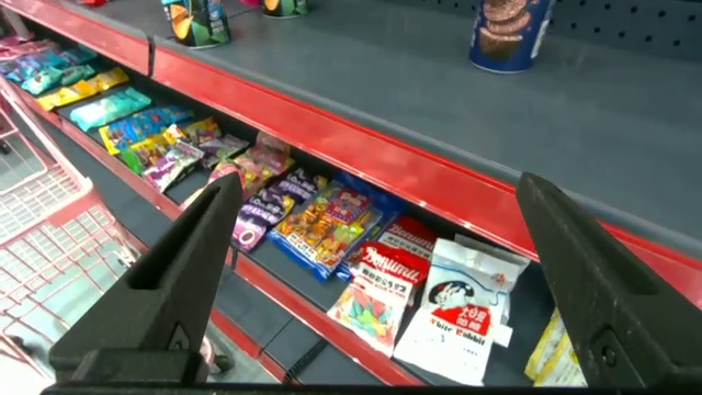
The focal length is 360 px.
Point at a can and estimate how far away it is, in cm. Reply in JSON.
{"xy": [510, 25], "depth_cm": 33.6}
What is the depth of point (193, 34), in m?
0.400
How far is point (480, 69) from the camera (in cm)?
38.0
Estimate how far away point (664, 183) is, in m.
0.245
